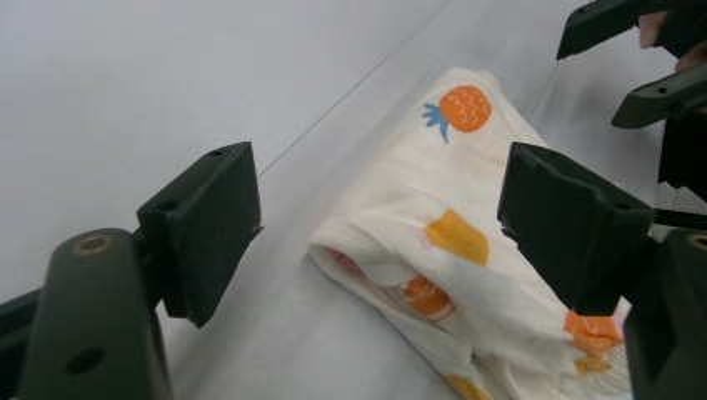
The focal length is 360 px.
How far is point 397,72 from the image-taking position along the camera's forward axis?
0.672ft

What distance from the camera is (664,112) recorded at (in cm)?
15.4

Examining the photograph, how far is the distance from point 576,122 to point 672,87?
0.104 metres

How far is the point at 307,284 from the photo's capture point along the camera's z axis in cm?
13.6

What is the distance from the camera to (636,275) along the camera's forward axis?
7.1 centimetres

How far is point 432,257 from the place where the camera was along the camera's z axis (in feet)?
0.394

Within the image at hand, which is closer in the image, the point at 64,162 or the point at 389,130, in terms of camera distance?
the point at 64,162

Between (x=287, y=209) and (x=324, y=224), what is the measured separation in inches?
0.82

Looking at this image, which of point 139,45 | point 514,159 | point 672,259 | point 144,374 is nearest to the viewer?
point 144,374

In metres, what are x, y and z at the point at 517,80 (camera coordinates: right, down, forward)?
(0.113, -0.081, 0.244)

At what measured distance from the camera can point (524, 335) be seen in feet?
0.411

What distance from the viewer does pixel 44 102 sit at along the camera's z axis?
0.421 ft

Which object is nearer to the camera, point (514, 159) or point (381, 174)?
point (514, 159)

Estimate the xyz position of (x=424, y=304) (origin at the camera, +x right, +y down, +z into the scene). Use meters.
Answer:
(0.026, 0.038, 0.129)

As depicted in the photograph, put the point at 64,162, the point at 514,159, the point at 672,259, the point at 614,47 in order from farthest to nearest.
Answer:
the point at 614,47 > the point at 64,162 > the point at 514,159 > the point at 672,259

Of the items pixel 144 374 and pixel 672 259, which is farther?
pixel 672 259

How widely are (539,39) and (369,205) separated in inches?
9.27

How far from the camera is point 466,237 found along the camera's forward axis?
13.0cm

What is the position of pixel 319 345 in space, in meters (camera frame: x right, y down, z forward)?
(-0.012, 0.052, 0.128)

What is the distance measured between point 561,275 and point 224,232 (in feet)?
0.249

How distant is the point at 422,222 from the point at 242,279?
6.7cm

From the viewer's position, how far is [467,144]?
164 mm

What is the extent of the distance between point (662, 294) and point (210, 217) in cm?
8.4
